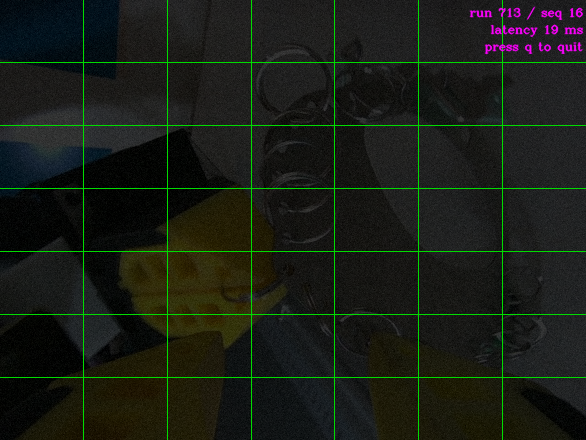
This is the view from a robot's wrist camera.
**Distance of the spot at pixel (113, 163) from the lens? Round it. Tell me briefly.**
Roughly 0.16 m.

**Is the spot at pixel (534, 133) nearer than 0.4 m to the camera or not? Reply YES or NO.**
YES

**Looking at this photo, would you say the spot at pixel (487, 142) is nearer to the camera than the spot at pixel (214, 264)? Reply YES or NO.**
NO

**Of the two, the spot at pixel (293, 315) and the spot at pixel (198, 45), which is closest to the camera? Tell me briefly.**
The spot at pixel (293, 315), by the look of it.

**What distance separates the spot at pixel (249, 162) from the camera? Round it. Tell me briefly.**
The depth is 0.48 m.

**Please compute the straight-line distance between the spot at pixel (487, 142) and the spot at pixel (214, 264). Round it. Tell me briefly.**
Approximately 0.19 m.

